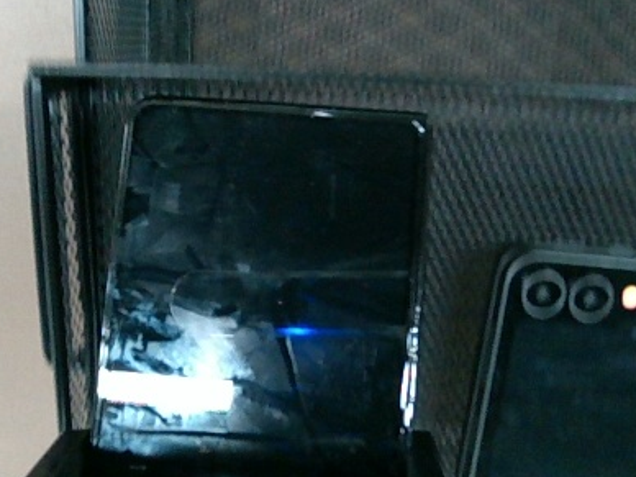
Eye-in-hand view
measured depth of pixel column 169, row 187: 14.6 centimeters
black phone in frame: 1
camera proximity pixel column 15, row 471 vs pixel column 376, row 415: pixel column 376, row 415
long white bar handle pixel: no long white bar handle in this image
